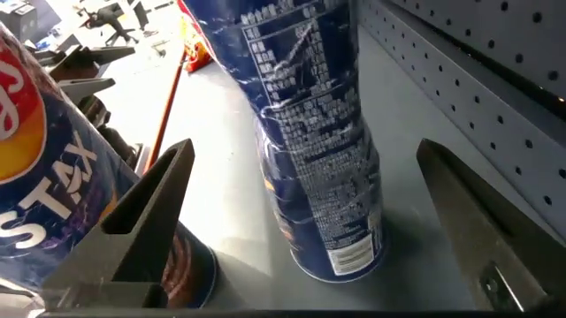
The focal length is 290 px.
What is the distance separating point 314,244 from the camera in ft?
0.480

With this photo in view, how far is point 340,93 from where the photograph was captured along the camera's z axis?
0.264 feet

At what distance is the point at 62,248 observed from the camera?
10.9cm

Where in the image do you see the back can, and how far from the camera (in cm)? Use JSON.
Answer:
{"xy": [318, 159], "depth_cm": 9.6}

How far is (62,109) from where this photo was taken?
4.64 inches

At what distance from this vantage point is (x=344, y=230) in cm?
13.7

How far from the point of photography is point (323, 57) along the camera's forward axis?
73 millimetres

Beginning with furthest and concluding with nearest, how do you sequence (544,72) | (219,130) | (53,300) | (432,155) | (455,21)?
1. (219,130)
2. (455,21)
3. (544,72)
4. (432,155)
5. (53,300)

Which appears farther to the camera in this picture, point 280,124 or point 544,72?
point 544,72

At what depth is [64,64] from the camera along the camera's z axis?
1.385 feet

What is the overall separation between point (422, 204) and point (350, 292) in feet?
0.271

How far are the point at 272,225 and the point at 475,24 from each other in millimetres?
217

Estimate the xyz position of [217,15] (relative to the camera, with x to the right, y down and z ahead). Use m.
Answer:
(-0.015, -0.033, 0.066)

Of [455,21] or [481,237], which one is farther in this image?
[455,21]

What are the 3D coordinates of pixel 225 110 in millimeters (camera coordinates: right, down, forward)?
(-68, -58, 355)

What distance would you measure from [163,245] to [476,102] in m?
0.230

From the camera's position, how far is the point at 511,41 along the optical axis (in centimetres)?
18.9

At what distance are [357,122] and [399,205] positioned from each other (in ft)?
0.470
